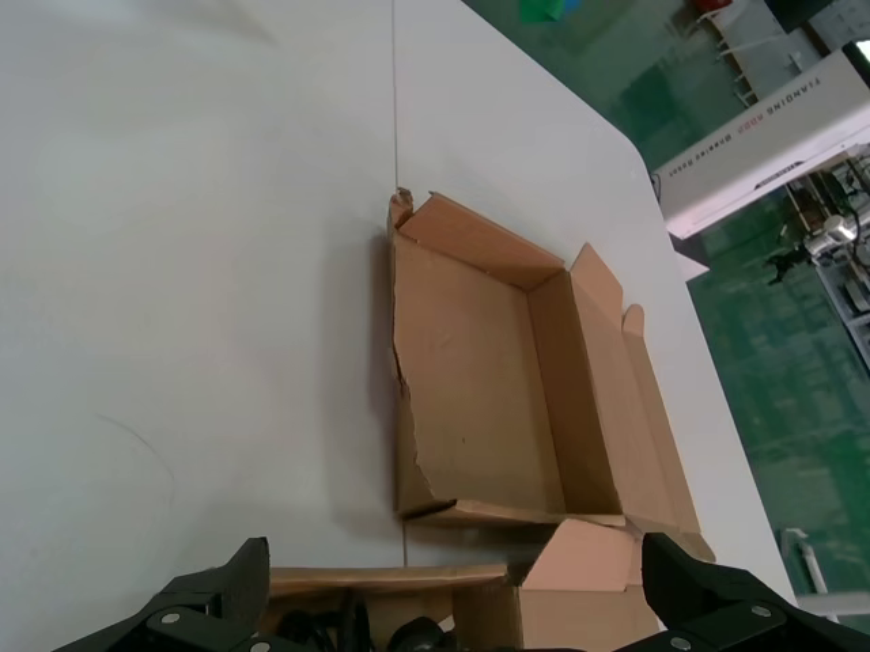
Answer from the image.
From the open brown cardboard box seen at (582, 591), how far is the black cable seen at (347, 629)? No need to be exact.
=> Just about 0.19 m.
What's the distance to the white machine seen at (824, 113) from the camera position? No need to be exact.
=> The camera is 1.69 m from the white machine seen at (824, 113).
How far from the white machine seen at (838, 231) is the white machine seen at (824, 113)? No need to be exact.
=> I'd say 0.62 m.
